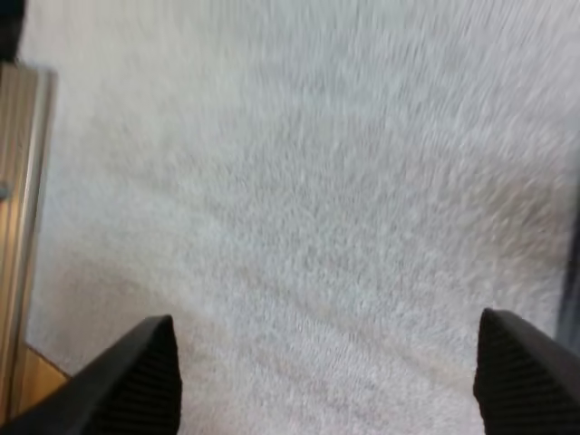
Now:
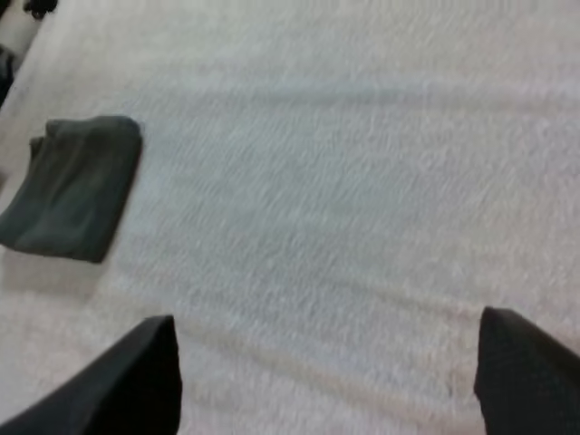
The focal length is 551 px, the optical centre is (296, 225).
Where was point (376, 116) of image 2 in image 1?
out of view
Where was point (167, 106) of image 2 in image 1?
out of view
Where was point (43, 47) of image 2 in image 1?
out of view
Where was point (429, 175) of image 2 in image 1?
out of view
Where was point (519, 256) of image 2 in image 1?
out of view
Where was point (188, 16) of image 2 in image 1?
out of view
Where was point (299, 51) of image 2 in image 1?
out of view
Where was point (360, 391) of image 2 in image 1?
out of view
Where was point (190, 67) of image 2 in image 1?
out of view
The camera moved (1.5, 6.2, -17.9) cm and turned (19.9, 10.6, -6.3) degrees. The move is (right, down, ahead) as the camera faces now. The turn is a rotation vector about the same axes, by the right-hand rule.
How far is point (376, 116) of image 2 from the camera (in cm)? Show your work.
In image 1: out of view, so can't triangulate
Depth by eye ≈ 43.0 cm
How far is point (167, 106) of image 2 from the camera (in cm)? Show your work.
In image 1: out of view, so can't triangulate
Depth by eye ≈ 54.2 cm
